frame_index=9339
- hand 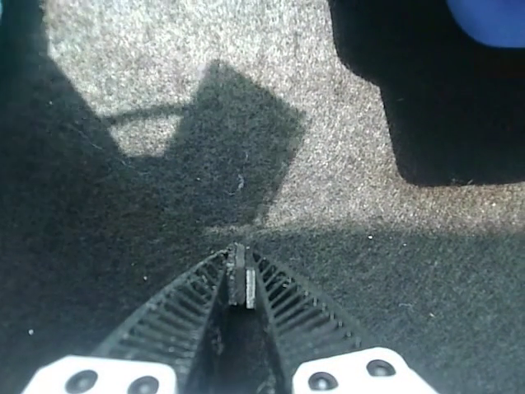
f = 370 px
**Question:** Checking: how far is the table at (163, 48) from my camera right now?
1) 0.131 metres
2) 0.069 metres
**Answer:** 1

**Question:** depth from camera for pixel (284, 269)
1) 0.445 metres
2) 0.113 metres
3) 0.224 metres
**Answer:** 2

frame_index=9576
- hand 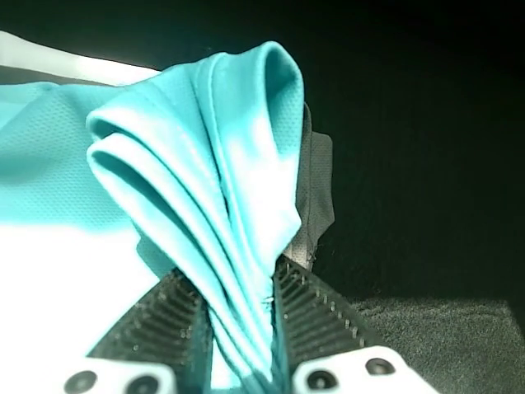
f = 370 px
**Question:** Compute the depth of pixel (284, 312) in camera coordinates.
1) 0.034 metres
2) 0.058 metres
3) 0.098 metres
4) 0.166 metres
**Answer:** 3

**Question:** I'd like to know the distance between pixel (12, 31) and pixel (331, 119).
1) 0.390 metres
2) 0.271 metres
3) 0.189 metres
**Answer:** 3

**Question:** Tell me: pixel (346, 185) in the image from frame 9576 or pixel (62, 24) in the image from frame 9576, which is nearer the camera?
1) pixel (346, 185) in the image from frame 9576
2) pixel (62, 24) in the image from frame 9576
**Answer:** 2

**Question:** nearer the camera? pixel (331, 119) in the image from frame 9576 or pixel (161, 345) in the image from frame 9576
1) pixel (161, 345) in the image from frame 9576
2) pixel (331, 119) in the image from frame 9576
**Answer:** 1

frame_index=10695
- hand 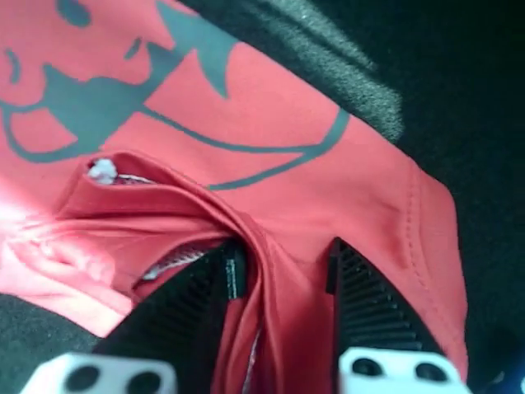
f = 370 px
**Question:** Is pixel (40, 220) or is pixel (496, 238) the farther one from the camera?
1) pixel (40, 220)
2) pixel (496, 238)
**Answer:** 2

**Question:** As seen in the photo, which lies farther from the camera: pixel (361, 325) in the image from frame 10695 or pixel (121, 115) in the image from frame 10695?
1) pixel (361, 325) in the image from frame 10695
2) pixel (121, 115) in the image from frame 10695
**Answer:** 2

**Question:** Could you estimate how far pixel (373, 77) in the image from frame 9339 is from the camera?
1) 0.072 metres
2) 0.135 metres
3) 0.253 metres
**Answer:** 2

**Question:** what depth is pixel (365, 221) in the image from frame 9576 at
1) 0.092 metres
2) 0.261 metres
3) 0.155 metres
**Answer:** 2

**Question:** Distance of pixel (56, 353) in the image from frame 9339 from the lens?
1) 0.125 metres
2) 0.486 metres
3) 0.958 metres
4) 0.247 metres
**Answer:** 1

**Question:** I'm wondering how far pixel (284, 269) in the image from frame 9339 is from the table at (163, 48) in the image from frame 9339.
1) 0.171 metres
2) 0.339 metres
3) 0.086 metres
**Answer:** 3

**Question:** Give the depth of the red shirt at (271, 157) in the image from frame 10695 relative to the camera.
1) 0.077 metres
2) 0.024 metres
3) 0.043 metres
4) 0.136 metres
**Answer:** 4

